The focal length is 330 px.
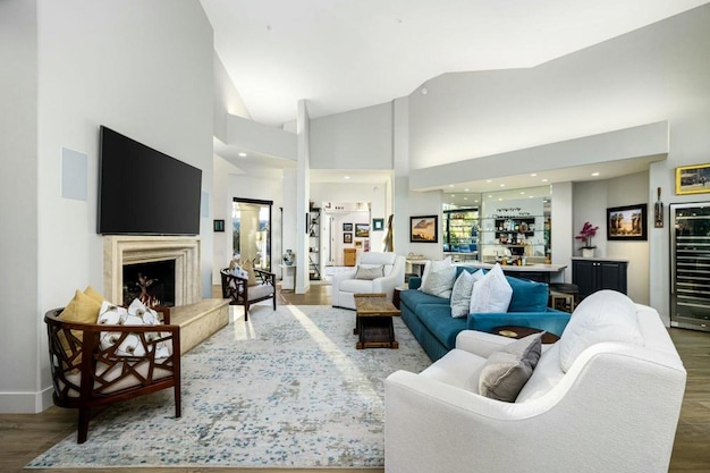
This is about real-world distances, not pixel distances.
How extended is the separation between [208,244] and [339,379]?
3.36 m

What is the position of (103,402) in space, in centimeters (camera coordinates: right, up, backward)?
(-148, -97, -194)

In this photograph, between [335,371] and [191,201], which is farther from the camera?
[191,201]

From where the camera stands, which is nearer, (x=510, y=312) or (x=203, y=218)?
(x=510, y=312)

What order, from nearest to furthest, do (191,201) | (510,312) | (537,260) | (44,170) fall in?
(44,170) < (510,312) < (191,201) < (537,260)

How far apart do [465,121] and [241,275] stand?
18.0ft

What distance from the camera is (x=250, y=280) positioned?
546 centimetres

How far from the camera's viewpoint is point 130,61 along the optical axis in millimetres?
3232

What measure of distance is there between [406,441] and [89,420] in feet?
6.35

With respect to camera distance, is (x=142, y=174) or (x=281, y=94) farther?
(x=281, y=94)

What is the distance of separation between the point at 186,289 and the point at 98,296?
1910 millimetres

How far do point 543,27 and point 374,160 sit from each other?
4.06 m

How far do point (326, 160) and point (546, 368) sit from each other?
7337mm

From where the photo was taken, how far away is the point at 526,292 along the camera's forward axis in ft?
9.72

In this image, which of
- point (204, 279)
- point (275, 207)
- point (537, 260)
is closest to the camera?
point (204, 279)

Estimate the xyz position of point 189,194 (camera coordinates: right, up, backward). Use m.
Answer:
(-2.14, 0.54, -4.29)

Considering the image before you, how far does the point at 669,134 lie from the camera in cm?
473

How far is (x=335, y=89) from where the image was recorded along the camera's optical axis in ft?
23.2

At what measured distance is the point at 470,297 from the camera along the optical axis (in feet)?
10.3

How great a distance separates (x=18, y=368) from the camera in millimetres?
2266

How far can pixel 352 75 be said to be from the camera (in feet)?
21.7

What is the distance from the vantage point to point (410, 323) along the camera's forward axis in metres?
4.19

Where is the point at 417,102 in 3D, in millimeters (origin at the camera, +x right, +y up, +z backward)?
(1459, 3097, -7698)
